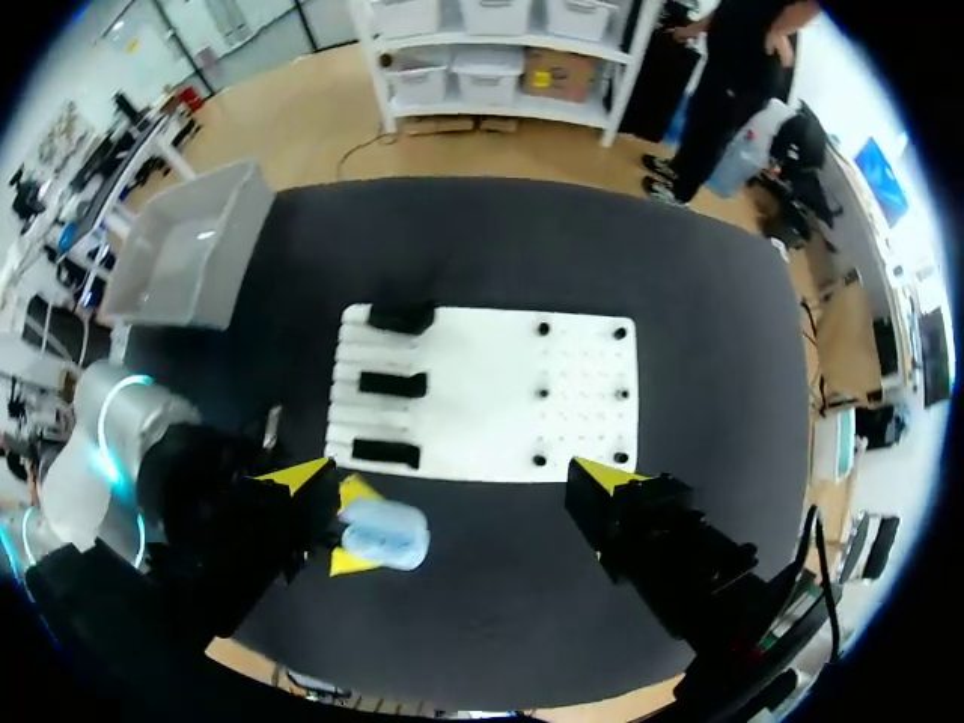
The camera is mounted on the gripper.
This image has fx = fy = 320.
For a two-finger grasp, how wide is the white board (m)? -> 0.159
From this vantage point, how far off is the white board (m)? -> 0.282
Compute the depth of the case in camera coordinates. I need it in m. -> 0.148
